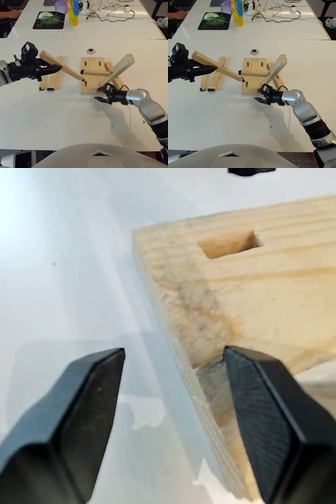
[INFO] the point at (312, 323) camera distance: 11 cm
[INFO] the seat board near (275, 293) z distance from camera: 12 cm
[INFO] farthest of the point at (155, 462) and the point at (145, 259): the point at (145, 259)
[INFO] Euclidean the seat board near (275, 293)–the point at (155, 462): 11 cm
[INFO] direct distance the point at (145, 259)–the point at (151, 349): 5 cm
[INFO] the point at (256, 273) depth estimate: 13 cm
